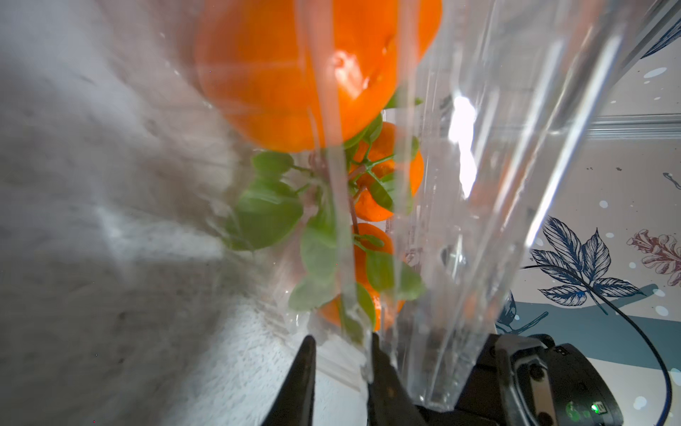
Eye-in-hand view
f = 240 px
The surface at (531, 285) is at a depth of 53.5cm.
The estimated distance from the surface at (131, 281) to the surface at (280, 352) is 9.9cm.
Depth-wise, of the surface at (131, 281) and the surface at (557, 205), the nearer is the surface at (131, 281).
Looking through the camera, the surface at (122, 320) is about 6.1cm away.
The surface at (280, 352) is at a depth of 13.8cm.
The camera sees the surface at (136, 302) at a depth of 6.3cm.
